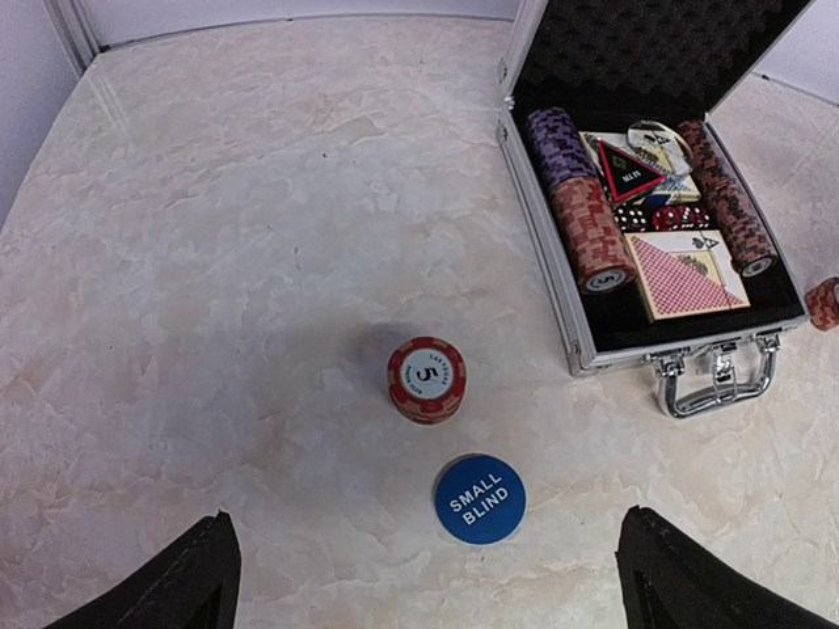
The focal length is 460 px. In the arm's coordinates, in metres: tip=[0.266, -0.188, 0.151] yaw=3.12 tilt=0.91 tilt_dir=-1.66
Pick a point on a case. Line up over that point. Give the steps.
Case: pixel (619, 62)
Going straight down, the gripper lands at: (400, 533)
Error right in the picture ≈ 0.158 m
Error up in the picture ≈ 0.299 m
Picture right, in the arm's axes = (cos(yaw), sin(yaw)) = (cos(3.12), sin(3.12)) = (-1.000, 0.022)
Picture up, in the arm's axes = (-sin(yaw), cos(yaw)) = (-0.022, -1.000)
Move = error right × picture right + error up × picture up = 0.158 × (-1.000, 0.022) + 0.299 × (-0.022, -1.000) = (-0.165, -0.296) m
New position = tip + move = (0.266, -0.188) + (-0.165, -0.296) = (0.101, -0.484) m
Distance to move = √((-0.165)² + (-0.296)²) = 0.339 m
Lined up before moving (within 0.02 m)? 0.339 ≥ 0.02, so no
